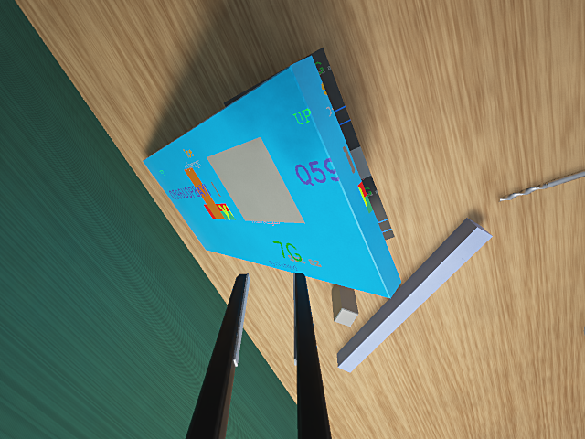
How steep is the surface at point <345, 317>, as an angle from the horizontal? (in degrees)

Roughly 0 deg.

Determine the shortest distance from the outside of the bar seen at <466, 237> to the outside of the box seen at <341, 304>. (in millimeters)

Roughly 49 millimeters.

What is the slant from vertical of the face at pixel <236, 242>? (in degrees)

Roughly 49 deg.

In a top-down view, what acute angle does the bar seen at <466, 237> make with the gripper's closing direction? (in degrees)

Roughly 60 deg.

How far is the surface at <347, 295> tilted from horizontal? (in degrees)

Roughly 90 deg.

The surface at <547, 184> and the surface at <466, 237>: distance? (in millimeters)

Roughly 87 millimeters.

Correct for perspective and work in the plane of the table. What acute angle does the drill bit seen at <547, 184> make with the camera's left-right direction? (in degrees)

Roughly 24 deg.

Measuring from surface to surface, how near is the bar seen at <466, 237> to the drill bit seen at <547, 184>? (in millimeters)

Roughly 29 millimeters.

